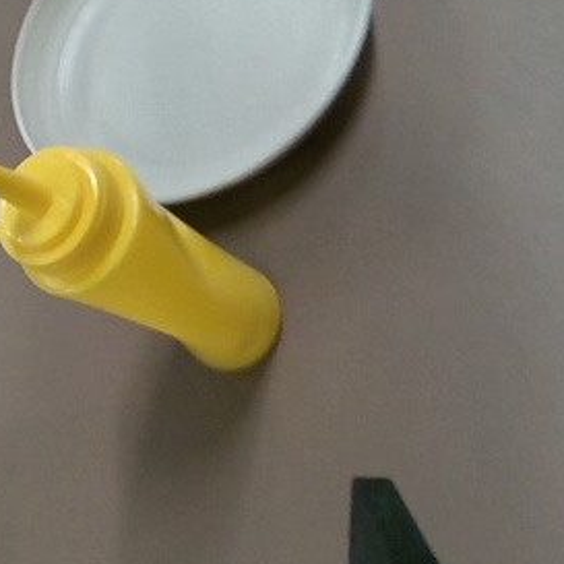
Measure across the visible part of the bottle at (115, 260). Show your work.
Real size ≈ 3.7 cm
Edges: (81, 303), (161, 205)
Size in pixels = √((161 − 81)² + (303 − 205)²) = 127 px
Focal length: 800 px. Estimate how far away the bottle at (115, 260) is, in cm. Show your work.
Depth = focal length × real size ÷ size in pixels = 800 × 3.7 ÷ 127 = 23.3 cm
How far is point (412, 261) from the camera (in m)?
0.335
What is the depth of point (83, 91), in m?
0.439
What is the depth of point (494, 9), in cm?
36.4
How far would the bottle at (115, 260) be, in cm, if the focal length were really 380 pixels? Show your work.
Depth = focal length × real size ÷ size in pixels = 380 × 3.7 ÷ 127 = 11.1 cm
